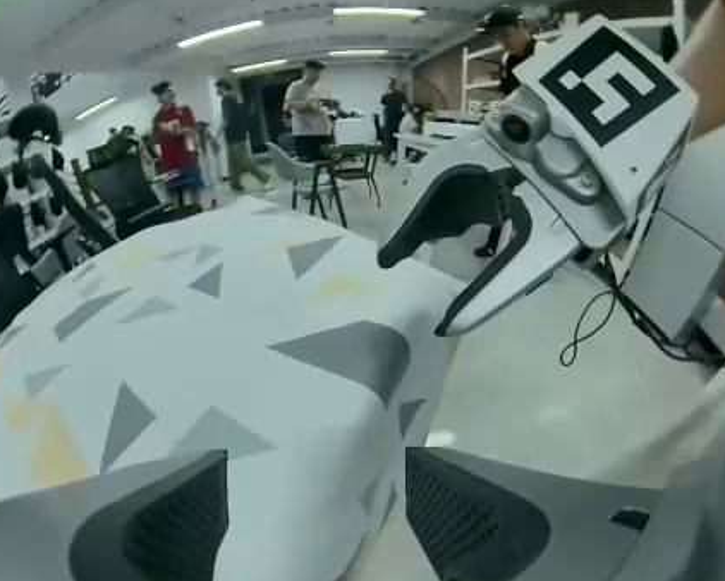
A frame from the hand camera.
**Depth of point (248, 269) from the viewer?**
0.29 m

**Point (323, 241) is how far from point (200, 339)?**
0.20 m

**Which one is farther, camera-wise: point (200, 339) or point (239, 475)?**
point (200, 339)

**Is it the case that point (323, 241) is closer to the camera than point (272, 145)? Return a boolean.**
true

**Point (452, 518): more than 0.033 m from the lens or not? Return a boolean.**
true

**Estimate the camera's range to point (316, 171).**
1.67 m

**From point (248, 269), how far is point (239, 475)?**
0.23 m

